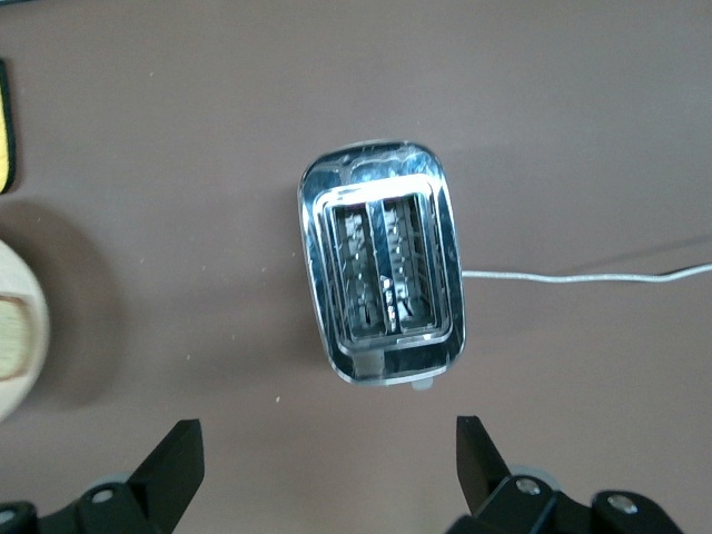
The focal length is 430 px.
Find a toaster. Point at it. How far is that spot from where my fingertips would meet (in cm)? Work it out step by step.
Where the fingertips would meet: at (330, 425), depth ≈ 16.4 cm
Toaster: at (384, 273), depth ≈ 43.7 cm
Ahead = object depth - fingertip depth = 43.7 - 16.4 = 27.3 cm
Right of the fingertips ≈ 3.7 cm
Down from the fingertips ≈ -5.5 cm
Distance = √(ahead² + right² + down²) = √(27.3² + 3.7² + (-5.5)²) = 28.1 cm
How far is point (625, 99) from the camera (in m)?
0.592
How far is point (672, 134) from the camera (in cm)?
59.8
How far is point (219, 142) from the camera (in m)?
0.593
